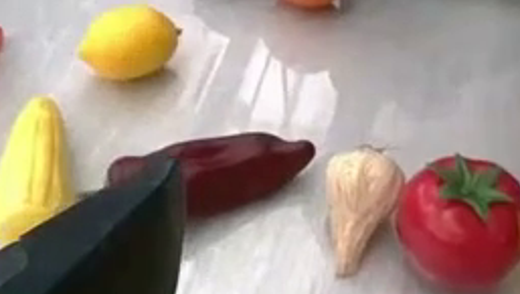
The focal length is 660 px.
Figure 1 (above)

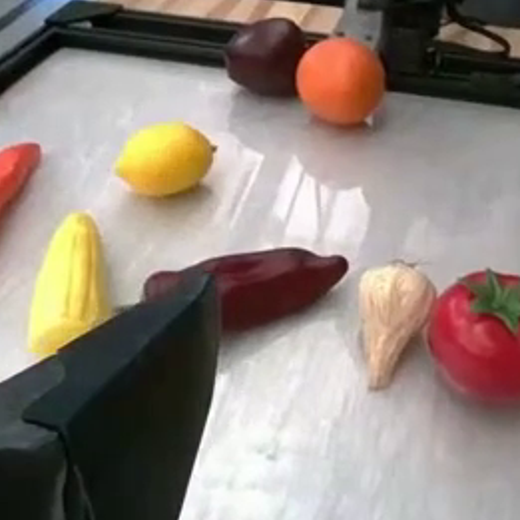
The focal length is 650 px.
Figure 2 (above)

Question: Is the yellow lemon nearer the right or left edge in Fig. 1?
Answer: left

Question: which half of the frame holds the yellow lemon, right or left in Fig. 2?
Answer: left

